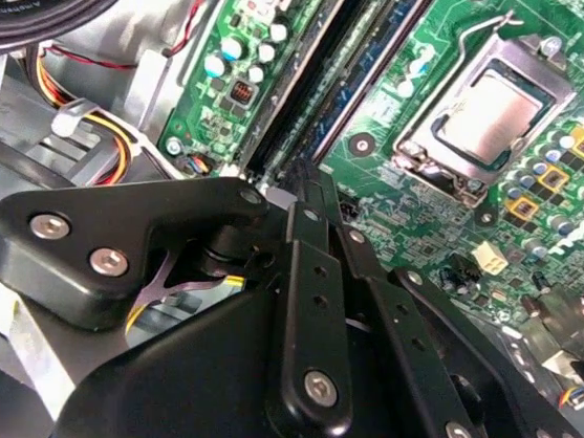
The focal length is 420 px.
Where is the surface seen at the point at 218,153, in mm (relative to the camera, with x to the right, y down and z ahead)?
(-34, -30, 190)

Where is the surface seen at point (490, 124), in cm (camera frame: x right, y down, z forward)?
(8.3, -4.0, 17.6)

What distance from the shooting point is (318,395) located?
0.212 feet

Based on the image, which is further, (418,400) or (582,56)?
(582,56)

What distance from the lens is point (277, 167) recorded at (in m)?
0.19

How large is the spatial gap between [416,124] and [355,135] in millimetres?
26

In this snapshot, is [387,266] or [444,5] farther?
[387,266]

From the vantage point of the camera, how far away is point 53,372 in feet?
0.22

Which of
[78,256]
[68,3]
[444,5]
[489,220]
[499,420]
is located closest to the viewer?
[78,256]

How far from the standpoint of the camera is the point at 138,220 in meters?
0.09

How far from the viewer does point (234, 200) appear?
0.370ft

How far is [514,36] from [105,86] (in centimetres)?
17.5

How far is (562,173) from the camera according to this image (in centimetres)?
18.7

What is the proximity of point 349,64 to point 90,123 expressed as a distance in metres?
0.11

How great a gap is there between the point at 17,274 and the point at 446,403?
0.08 meters

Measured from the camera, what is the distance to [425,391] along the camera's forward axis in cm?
7.6

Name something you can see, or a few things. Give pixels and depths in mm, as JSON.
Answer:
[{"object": "processor socket", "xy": [488, 122], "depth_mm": 176}]

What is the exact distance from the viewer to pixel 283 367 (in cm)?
6.7
